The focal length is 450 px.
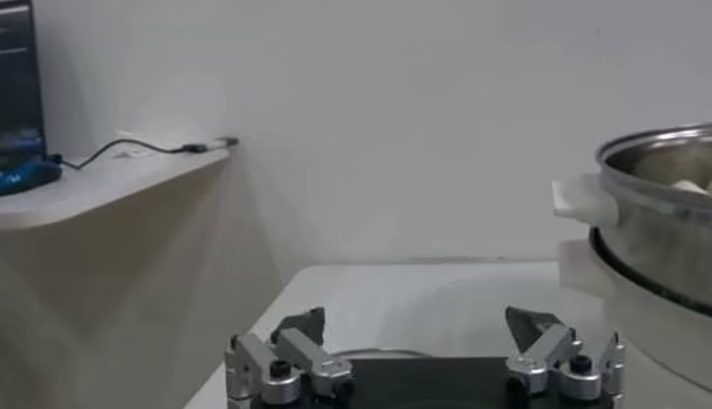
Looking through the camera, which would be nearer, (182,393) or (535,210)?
(535,210)

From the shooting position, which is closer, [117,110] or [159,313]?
[117,110]

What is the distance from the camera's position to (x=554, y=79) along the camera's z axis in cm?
59.5

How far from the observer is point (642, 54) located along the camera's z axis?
1.831 feet

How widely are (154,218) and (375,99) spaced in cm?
44.0

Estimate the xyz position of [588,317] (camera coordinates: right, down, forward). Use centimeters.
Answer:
(27.5, 13.3, 51.1)

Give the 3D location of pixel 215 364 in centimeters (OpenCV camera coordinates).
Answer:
(-26.3, 30.0, 86.8)

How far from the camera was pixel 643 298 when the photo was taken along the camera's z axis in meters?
0.285

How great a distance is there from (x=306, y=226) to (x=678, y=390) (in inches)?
22.11

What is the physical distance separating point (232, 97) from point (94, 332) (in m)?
0.555

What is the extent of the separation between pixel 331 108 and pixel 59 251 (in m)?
0.591

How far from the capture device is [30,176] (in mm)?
541

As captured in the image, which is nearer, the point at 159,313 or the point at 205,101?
the point at 205,101

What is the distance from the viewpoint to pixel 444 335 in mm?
520

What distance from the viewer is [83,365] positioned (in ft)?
3.103

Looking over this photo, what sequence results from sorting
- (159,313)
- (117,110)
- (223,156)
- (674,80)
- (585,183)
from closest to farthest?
1. (585,183)
2. (674,80)
3. (223,156)
4. (117,110)
5. (159,313)

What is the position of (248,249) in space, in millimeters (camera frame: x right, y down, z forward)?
(-181, 77, 787)

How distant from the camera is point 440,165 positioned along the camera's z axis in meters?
0.669

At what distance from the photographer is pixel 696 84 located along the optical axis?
551 millimetres

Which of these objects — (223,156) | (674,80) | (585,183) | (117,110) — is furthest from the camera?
(117,110)

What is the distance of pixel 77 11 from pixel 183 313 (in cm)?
53.0

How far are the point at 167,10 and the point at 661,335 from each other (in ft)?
2.480

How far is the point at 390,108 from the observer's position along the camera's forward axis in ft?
2.178
